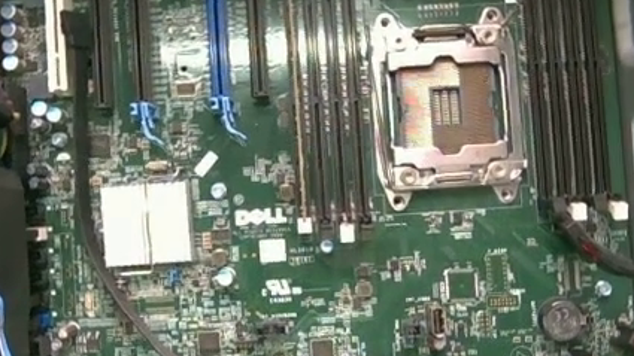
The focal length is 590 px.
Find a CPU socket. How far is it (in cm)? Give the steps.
Position in the image: (445, 97)
Opposite edges: (442, 25), (451, 186)
Apparent size = √((451 − 442)² + (186 − 25)²) = 161 px
Real size ≈ 8.3 cm
Depth = focal length × real size ÷ apparent size = 590 × 8.3 ÷ 161 = 30.4 cm
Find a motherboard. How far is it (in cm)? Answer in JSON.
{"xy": [346, 112], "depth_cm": 30.5}
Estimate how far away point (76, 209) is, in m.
0.306
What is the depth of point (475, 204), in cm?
30.5
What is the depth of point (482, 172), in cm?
30.1
